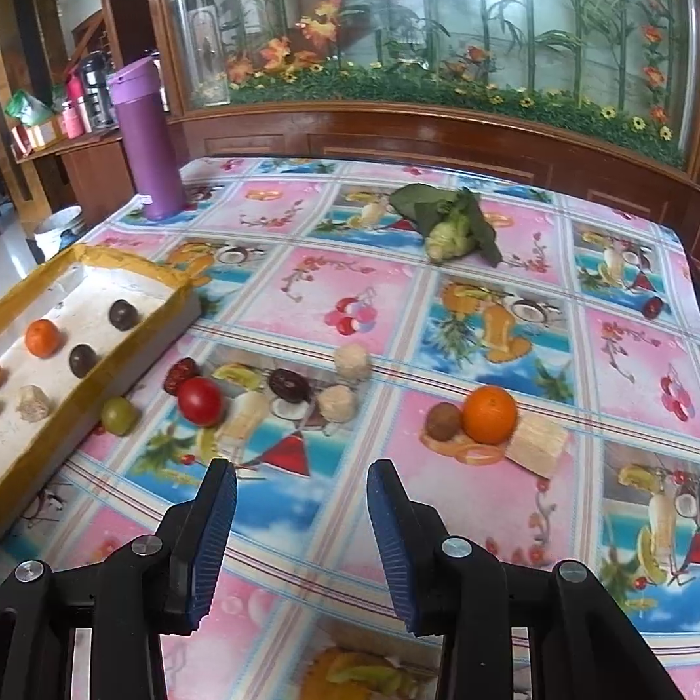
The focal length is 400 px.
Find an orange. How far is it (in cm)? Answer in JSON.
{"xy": [491, 411], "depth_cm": 20.8}
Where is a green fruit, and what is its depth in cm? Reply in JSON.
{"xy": [120, 417], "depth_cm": 24.9}
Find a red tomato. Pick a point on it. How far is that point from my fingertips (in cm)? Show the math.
Where the fingertips would meet: at (300, 476), depth: about 12.9 cm
Red tomato: at (200, 402), depth: about 24.2 cm
Forward = object depth - fingertip depth = 24.2 - 12.9 = 11.3 cm
Right of the fingertips: about -6.0 cm
Down from the fingertips: about -1.4 cm
Total distance = sqrt(forward^2 + right^2 + down^2) = sqrt(11.3^2 + (-6.0)^2 + (-1.4)^2) = 12.9 cm
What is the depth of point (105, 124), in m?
1.387
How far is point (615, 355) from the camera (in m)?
0.255
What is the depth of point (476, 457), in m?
0.218
